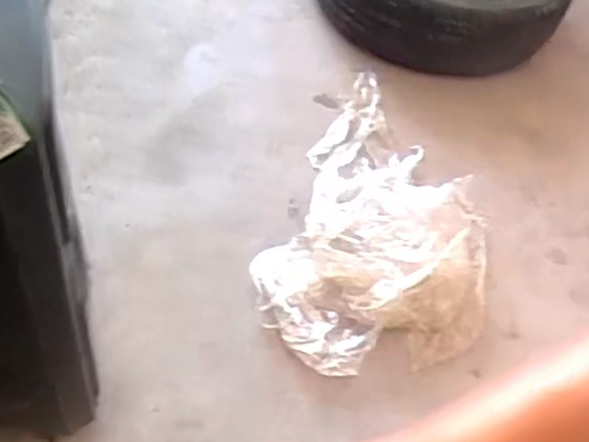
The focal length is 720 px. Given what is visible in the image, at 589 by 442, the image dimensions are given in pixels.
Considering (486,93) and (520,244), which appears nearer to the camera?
(520,244)

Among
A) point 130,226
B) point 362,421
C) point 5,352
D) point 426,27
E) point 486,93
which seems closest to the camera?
point 5,352

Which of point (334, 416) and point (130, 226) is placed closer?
point (334, 416)

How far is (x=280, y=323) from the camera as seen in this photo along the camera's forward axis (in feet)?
3.756

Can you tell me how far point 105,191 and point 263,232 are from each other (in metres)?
0.288

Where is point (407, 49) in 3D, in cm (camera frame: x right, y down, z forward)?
(23.3, -35.4, 149.0)

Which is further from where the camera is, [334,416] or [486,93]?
[486,93]

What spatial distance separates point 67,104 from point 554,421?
4.169 feet

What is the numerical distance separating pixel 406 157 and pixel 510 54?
1.200ft

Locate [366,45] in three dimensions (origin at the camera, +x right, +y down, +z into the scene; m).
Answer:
(0.152, -0.370, 1.518)

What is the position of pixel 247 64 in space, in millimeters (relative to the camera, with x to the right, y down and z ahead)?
(-97, -321, 1470)

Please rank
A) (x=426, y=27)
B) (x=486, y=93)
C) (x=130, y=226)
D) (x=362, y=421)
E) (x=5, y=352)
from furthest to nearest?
(x=486, y=93) → (x=426, y=27) → (x=130, y=226) → (x=362, y=421) → (x=5, y=352)

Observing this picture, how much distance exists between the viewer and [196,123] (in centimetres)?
137.0

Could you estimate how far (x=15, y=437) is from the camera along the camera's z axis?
0.971 metres

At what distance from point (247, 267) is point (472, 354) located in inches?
15.56

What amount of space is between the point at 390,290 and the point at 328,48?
647 millimetres

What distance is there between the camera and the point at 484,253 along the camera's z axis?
1266 mm

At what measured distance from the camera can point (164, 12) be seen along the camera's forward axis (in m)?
1.533

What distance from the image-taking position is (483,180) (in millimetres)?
1383

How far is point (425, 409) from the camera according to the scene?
110.6 centimetres

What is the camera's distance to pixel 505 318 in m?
1.206

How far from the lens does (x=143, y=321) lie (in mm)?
1141

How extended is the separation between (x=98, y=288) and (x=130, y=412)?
0.701 ft
